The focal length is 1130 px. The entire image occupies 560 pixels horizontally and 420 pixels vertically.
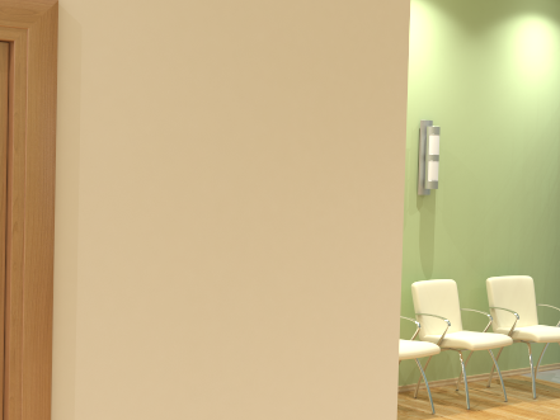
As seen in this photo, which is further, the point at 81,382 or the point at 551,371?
the point at 551,371

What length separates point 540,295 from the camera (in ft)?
31.7

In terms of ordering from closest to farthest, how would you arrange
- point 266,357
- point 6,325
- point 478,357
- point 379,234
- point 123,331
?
1. point 6,325
2. point 123,331
3. point 266,357
4. point 379,234
5. point 478,357

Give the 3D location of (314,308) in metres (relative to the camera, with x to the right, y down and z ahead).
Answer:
(0.09, 0.26, 2.91)

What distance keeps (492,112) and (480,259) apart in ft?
3.98

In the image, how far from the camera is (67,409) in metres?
2.51

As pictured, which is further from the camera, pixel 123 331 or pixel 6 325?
pixel 123 331

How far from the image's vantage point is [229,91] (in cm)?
272

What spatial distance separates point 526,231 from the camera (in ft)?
31.2

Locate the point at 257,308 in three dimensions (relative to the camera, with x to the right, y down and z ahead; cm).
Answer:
(-6, 25, 280)

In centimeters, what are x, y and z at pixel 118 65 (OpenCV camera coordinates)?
(-36, -32, 254)

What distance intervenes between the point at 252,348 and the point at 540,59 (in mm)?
7253

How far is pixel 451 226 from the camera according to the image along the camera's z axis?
8956 mm

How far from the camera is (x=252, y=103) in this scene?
276 cm

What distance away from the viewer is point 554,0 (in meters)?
9.55

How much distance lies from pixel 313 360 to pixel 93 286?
2.20 feet

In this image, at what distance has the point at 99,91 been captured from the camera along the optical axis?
2.52 metres

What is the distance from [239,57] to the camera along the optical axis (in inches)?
108

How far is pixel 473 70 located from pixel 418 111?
69 cm

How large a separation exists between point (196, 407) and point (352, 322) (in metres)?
0.51

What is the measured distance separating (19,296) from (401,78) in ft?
3.98

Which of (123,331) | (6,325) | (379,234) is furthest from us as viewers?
(379,234)

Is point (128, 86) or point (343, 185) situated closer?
point (128, 86)
